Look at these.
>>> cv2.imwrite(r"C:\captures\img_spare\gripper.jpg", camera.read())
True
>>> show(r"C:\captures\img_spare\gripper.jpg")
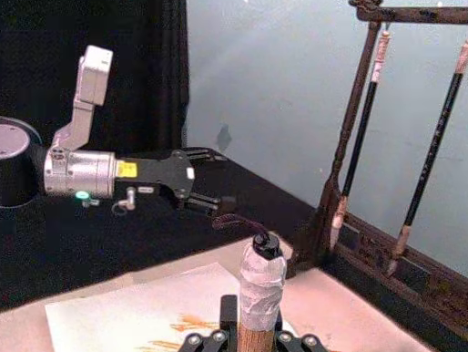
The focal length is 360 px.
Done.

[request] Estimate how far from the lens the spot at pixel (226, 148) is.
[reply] 95.4 cm
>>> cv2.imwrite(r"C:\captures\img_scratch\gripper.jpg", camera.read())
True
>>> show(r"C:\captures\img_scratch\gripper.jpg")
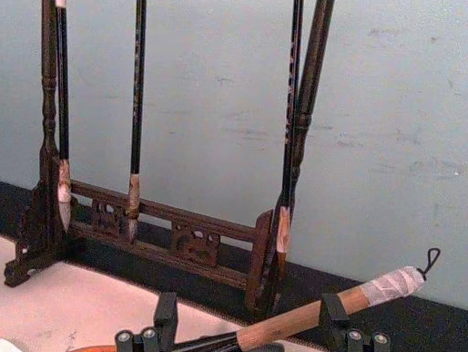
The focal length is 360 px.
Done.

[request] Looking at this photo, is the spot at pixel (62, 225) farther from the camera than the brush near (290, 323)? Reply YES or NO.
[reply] YES
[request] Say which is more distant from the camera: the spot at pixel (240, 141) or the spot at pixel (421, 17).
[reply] the spot at pixel (240, 141)
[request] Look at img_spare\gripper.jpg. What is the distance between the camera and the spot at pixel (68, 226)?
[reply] 57.4 cm
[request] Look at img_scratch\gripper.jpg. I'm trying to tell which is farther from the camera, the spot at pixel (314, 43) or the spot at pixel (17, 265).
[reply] the spot at pixel (17, 265)
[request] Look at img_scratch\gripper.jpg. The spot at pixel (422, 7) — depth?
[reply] 36.4 cm
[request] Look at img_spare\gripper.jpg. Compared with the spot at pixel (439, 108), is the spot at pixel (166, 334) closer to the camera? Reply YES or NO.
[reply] YES
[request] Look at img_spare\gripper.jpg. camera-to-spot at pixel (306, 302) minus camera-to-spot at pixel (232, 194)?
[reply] -28.6 cm
